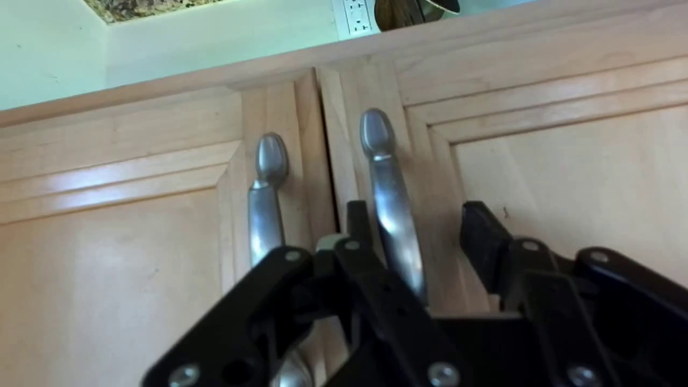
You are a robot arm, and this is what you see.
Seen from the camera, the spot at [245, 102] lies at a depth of 19.9 cm.
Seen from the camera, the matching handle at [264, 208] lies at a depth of 15.7 cm.
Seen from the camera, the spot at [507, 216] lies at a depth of 17.8 cm.
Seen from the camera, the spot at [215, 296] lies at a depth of 18.3 cm.
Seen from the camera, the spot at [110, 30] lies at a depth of 66.3 cm.
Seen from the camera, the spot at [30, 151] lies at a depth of 20.8 cm.
